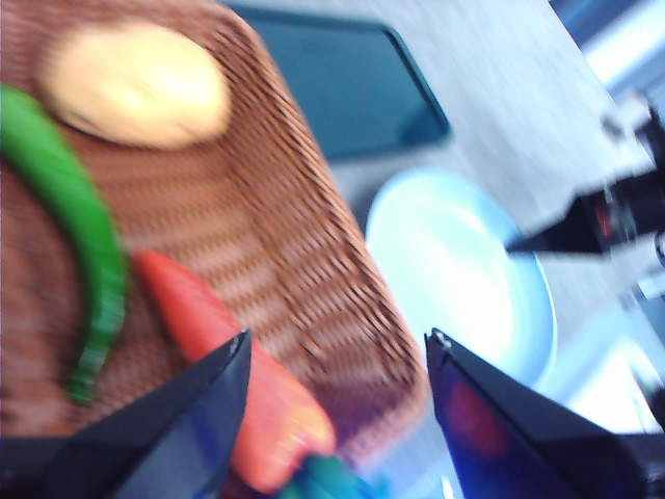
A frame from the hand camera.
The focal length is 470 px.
Measured left/right from the fingertips, the basket seen at (245, 207) sits 63 mm left.
In the wrist view, the vertical jog that puts the tool tip in line with the long green vegetable seen at (35, 150) is 37 mm up.
Seen from the gripper's frame, the fingertips reach the yellow-brown potato seen at (130, 82) by moving 109 mm left, 67 mm up and 146 mm forward.
Horizontally, the long green vegetable seen at (35, 150) is offset from the gripper to the left.
Taken left-right from the claw, the carrot seen at (285, 426) is located 9 mm left.
